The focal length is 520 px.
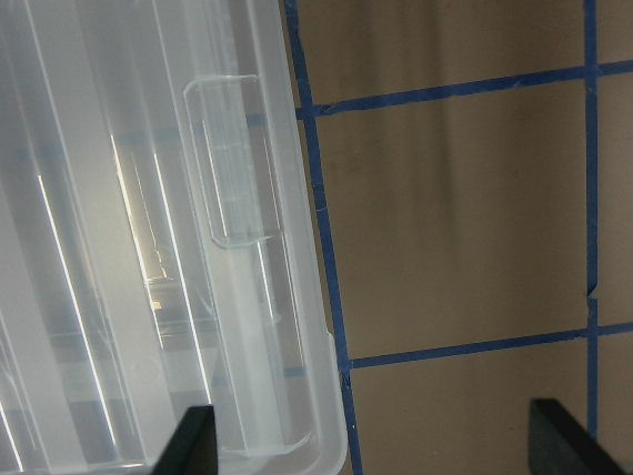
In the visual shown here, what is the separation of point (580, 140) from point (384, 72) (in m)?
0.178

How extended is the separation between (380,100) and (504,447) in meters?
0.367

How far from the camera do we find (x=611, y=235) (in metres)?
0.458

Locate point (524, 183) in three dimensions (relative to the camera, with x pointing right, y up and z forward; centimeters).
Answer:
(18.2, 4.7, 44.6)

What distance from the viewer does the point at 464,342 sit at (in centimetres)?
48.9

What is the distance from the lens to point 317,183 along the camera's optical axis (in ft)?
1.471

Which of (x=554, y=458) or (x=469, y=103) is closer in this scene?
(x=554, y=458)

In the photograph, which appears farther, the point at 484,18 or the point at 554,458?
the point at 484,18

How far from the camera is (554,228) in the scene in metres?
0.457

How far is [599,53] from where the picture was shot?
0.414 meters

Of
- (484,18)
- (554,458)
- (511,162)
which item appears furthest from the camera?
(511,162)

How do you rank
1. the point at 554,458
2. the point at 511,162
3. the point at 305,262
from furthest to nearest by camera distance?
1. the point at 511,162
2. the point at 305,262
3. the point at 554,458

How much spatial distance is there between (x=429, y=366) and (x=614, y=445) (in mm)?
215

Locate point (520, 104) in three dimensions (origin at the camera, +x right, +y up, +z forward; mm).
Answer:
(171, 112, 427)

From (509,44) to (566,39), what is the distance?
1.86 inches

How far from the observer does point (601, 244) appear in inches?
18.12

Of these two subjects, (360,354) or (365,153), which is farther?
(360,354)

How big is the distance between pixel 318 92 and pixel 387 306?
0.666 feet

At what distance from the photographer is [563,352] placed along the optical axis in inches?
19.32

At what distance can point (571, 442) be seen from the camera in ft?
0.390

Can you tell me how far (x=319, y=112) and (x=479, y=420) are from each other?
1.108 feet

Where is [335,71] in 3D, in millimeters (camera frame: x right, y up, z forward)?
(16, 137, 422)

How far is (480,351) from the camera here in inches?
19.35
